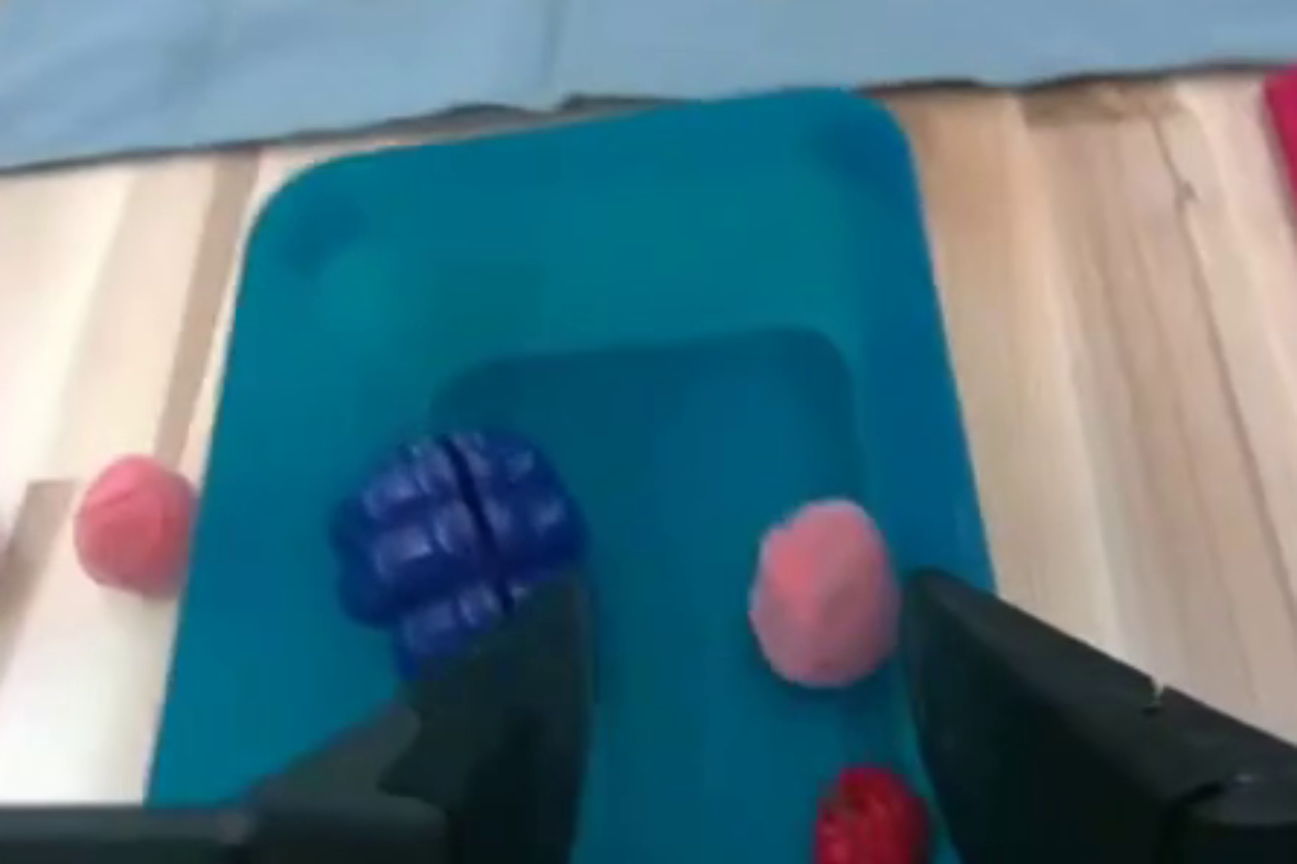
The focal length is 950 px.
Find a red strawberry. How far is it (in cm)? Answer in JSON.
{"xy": [870, 813], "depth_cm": 16.8}
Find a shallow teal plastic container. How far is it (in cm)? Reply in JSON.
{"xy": [632, 286], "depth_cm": 21.6}
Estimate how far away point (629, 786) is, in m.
0.187
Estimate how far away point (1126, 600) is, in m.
0.190
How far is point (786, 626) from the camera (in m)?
0.170
